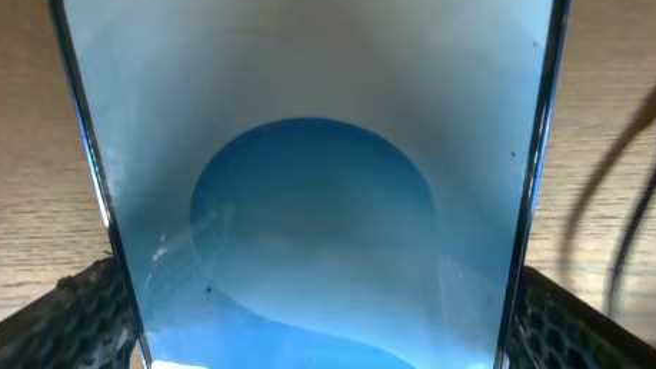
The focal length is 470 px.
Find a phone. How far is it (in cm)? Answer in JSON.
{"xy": [313, 66], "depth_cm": 7.1}
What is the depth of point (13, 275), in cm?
19.5
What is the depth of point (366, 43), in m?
0.069
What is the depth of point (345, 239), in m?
0.082
